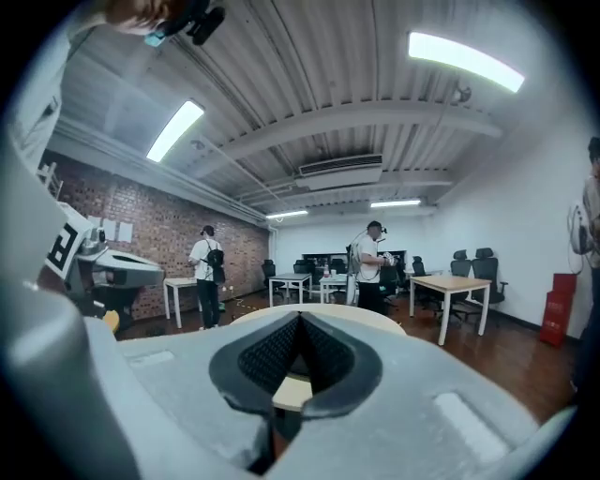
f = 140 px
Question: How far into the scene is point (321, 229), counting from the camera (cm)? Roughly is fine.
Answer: I'd say 495 cm.

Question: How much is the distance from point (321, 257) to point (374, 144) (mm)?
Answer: Best guess: 3821 mm.

